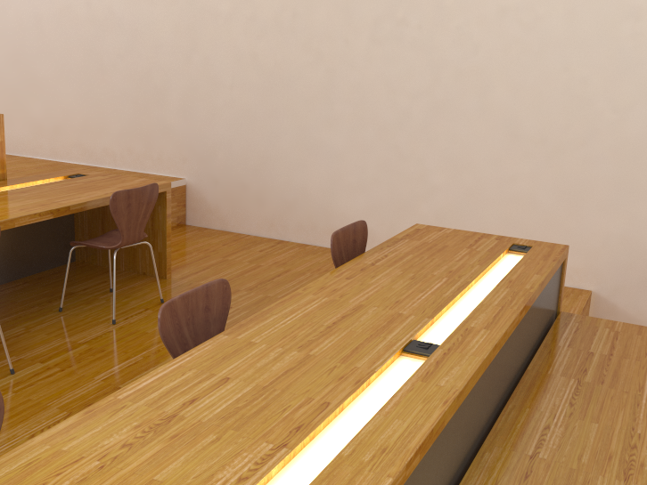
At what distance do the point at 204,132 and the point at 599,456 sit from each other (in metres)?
4.39

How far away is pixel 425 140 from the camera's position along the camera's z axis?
5.36 metres

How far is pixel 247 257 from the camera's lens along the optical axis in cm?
549

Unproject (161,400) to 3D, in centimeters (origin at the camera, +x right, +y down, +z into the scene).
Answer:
(-39, 39, 194)

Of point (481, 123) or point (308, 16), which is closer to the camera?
point (481, 123)

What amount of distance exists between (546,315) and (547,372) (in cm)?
47

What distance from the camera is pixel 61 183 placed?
4.60 meters

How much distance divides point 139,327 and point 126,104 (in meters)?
2.83

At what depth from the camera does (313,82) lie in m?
5.63

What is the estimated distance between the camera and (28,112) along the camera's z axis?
685cm

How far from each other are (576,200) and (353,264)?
2.37 meters

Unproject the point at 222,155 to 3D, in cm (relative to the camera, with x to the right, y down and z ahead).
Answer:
(-78, -67, 609)

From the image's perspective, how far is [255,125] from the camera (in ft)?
19.4

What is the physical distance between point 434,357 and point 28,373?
80.2 inches

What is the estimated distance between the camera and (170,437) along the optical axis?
1.77m

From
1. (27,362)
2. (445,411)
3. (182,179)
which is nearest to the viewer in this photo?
(445,411)

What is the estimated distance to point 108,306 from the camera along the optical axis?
4388mm

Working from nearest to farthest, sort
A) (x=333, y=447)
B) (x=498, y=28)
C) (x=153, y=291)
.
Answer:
(x=333, y=447) → (x=153, y=291) → (x=498, y=28)

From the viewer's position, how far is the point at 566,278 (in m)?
5.14

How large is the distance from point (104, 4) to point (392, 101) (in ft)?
8.33

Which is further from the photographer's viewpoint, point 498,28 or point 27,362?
point 498,28

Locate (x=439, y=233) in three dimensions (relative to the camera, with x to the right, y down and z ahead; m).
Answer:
(0.56, -0.04, 3.81)

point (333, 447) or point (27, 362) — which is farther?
point (27, 362)
